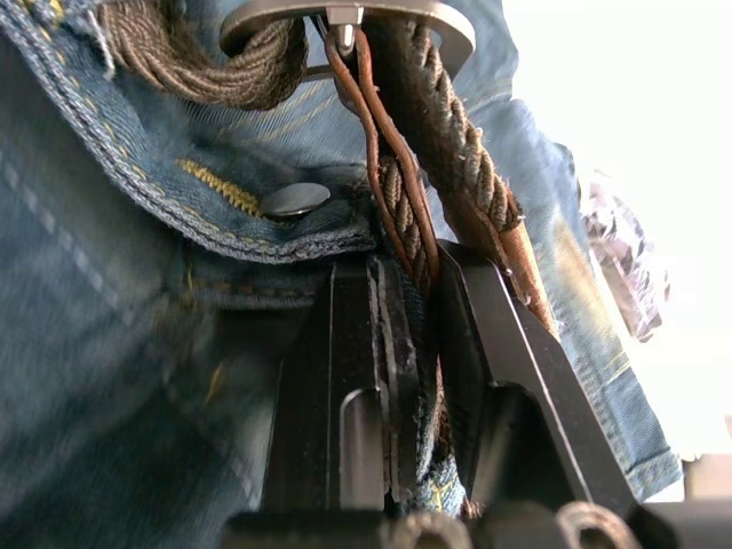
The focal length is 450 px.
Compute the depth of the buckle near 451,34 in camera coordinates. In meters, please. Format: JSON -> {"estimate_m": 0.090}
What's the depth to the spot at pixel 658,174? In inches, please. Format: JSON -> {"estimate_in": 21.7}
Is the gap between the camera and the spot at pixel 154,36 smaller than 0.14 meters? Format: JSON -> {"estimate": true}
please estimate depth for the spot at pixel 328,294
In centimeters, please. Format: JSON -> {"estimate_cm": 7.6}
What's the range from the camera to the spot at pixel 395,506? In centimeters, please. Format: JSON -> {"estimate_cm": 6.6}
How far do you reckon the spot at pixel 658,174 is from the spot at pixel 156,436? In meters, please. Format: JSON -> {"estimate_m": 0.633}
